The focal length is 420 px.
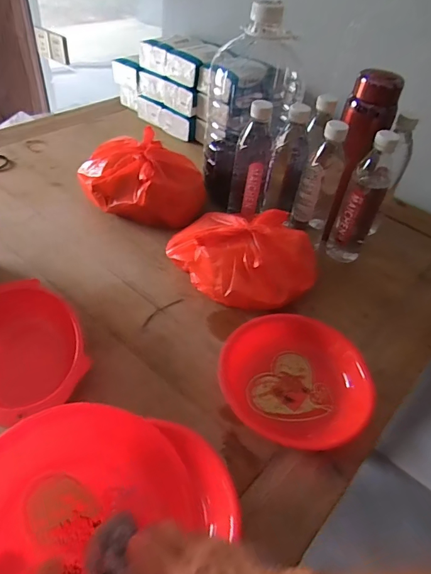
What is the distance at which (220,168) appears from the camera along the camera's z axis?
29.83 inches

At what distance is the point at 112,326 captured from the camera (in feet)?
1.96

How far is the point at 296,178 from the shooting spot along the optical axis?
709 millimetres

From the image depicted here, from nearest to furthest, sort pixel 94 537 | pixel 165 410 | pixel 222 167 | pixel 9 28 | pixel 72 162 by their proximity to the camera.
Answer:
1. pixel 94 537
2. pixel 165 410
3. pixel 222 167
4. pixel 72 162
5. pixel 9 28

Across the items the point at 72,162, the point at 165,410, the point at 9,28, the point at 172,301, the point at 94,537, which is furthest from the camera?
the point at 9,28

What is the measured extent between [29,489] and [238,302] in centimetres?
37.6

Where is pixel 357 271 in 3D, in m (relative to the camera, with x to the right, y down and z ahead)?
(0.244, -0.027, 0.726)

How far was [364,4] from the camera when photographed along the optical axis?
1300 mm

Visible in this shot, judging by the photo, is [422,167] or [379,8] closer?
[422,167]

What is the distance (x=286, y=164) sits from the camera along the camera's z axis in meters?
0.69

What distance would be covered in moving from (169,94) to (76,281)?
1.770ft

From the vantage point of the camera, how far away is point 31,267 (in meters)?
0.66

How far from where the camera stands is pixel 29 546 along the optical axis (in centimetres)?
30.7

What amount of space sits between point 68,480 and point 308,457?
26.2 centimetres

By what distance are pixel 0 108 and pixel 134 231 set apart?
1.53 m

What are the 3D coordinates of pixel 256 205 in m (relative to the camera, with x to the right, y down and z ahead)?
(0.071, -0.142, 0.729)

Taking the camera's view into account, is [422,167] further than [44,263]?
Yes

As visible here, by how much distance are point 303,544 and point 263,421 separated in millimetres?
132

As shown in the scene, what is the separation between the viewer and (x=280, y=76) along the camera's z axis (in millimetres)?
767

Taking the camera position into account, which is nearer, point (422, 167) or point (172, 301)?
point (172, 301)

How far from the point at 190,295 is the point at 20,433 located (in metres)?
0.36

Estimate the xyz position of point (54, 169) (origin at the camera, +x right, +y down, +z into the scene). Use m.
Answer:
(-0.326, -0.237, 0.851)

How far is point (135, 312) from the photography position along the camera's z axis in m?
0.62
